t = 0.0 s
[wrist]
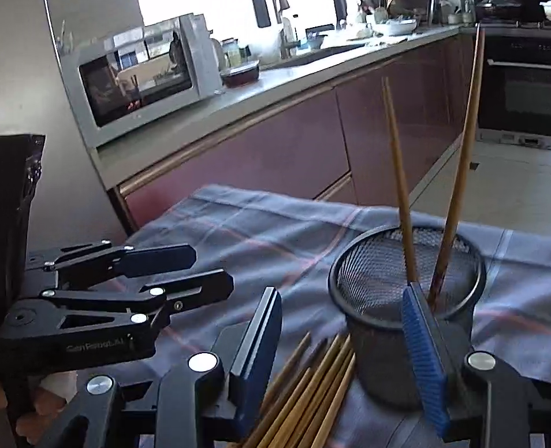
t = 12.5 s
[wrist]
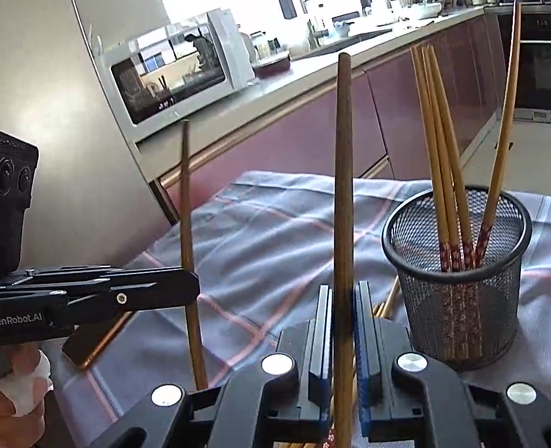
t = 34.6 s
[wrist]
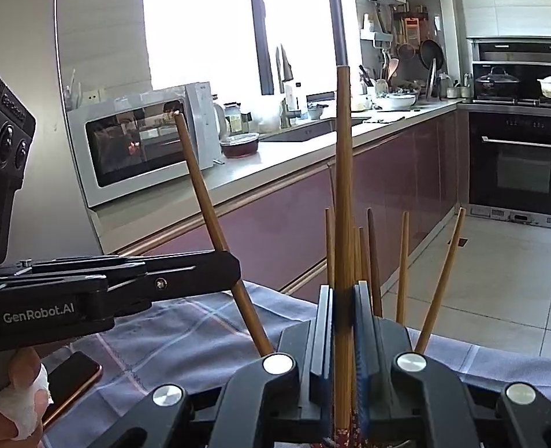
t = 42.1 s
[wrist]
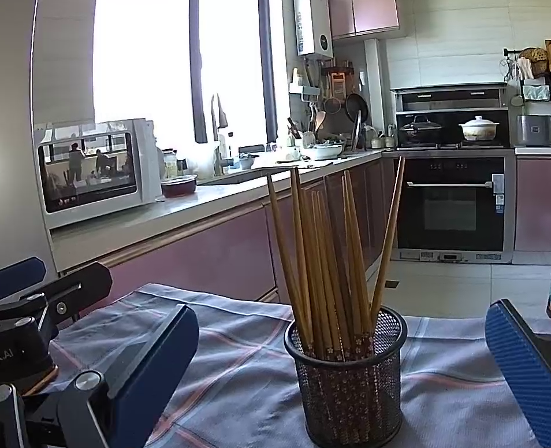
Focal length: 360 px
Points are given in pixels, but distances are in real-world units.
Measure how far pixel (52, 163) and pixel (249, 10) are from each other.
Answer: Around 1.994 metres
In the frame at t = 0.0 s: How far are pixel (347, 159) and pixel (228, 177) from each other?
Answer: Around 0.507 metres
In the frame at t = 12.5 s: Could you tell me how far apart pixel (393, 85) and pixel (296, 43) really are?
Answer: Around 0.563 metres
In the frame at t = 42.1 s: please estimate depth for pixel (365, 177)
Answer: Around 2.131 metres
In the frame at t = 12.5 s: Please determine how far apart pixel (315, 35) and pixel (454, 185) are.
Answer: Around 1.541 metres
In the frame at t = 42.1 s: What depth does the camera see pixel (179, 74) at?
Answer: Around 1.744 metres
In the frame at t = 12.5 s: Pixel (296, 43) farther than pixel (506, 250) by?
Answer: Around 1.280 metres
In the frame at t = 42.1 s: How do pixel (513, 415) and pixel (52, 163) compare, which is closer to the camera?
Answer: Pixel (513, 415)
